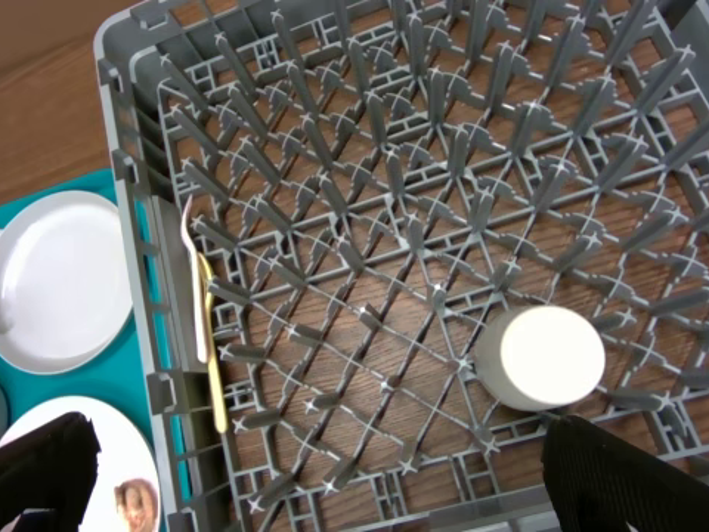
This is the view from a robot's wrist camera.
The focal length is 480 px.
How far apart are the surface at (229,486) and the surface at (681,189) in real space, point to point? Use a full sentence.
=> The real-world distance between the surface at (229,486) and the surface at (681,189) is approximately 43.4 centimetres.
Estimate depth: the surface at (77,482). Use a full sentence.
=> Along the camera's viewing axis, the surface at (77,482) is 8.5 centimetres out.
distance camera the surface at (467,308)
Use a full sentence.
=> Looking through the camera, the surface at (467,308) is about 39.5 centimetres away.
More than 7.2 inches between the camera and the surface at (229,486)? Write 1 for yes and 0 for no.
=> 1
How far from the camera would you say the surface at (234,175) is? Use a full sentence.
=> The surface at (234,175) lies at roughly 45.9 centimetres from the camera.
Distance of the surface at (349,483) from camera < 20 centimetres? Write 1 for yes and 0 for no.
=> 0
